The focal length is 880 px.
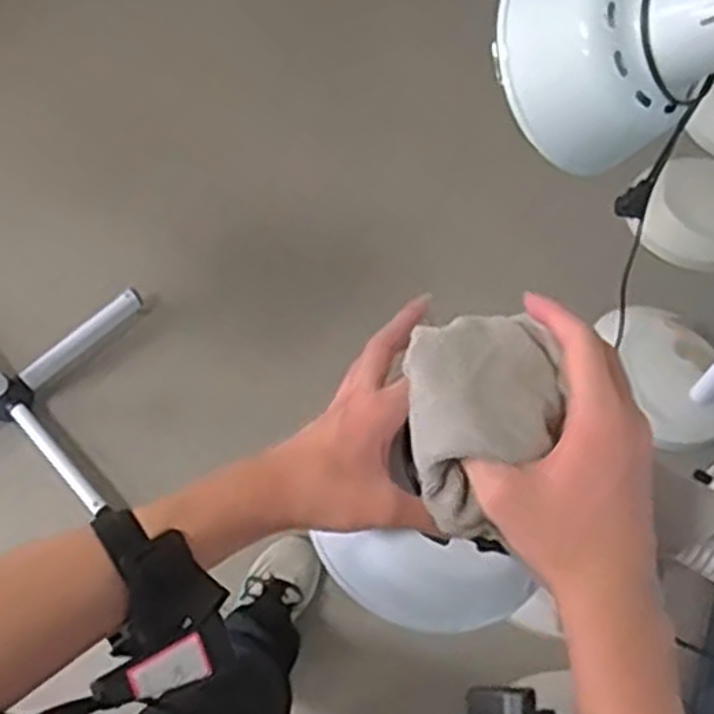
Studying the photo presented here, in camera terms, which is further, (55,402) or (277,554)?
(55,402)

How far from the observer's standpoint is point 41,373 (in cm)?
158.9

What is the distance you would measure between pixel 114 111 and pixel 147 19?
0.24m

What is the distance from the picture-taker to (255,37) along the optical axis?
2.08 meters

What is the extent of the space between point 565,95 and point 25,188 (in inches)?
73.33

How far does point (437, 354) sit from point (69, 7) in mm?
1978

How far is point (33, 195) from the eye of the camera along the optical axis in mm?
2230

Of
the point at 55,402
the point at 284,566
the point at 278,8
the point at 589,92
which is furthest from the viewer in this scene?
the point at 278,8

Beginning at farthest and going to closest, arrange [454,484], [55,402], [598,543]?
[55,402]
[454,484]
[598,543]

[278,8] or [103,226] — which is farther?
[103,226]

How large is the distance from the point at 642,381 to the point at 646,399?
0.03 metres

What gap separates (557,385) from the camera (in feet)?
1.48

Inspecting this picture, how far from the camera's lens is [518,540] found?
0.42 m

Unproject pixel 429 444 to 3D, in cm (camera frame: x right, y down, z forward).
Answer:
(3.6, 4.3, 43.5)

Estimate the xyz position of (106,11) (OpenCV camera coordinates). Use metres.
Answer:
(-0.600, -0.826, 2.092)

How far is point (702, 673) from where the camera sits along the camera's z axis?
1384 millimetres

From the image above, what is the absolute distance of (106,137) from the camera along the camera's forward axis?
87.17 inches

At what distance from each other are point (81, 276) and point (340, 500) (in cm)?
193.1

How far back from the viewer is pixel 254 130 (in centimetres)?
215.5

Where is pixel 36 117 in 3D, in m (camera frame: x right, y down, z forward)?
(-0.796, -0.595, 2.171)

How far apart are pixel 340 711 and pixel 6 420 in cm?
76.1

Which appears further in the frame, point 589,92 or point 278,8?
point 278,8

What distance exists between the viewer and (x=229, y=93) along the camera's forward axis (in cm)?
214.6
